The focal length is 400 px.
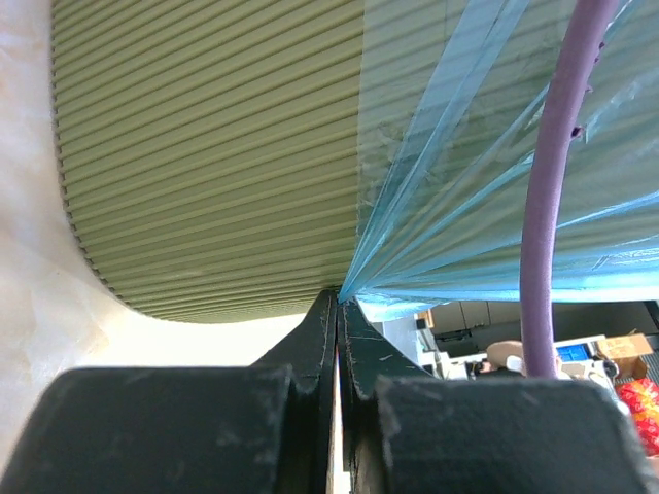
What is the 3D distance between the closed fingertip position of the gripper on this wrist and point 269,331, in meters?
0.146

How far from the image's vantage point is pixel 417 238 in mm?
120

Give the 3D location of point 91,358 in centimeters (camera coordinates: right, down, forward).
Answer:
(-8.8, 4.0, 14.4)

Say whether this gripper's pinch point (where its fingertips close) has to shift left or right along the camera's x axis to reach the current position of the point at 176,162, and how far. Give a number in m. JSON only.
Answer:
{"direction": "left", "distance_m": 0.055}

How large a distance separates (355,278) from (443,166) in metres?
0.042

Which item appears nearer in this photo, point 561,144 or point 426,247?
point 561,144

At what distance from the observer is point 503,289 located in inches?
4.75

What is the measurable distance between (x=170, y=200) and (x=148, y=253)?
0.023m

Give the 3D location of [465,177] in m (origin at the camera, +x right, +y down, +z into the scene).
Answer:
(0.037, -0.020, 0.115)

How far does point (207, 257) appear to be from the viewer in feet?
0.476

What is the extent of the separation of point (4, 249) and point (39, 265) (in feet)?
0.038

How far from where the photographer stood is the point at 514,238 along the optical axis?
113mm

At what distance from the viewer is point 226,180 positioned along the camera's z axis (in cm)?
13.5

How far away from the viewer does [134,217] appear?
0.143 meters

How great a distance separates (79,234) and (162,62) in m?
0.069

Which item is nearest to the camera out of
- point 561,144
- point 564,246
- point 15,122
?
point 561,144

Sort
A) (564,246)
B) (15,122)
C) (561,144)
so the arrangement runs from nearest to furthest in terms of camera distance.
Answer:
(561,144) → (564,246) → (15,122)

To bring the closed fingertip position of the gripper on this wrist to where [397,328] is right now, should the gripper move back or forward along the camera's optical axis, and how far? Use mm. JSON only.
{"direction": "forward", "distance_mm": 622}

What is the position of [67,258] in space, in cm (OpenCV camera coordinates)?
(-9.6, 0.4, 14.3)

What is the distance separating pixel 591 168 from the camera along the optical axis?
10.5cm

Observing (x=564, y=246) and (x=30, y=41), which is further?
(x=30, y=41)

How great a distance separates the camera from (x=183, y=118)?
13.5 centimetres

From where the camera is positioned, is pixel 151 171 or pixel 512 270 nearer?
pixel 512 270

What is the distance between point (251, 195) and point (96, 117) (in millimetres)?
67

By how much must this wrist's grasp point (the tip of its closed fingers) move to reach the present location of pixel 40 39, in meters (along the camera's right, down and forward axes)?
(-0.114, -0.099, 0.003)

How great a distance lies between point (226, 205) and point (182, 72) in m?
0.047

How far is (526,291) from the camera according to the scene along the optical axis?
86 millimetres
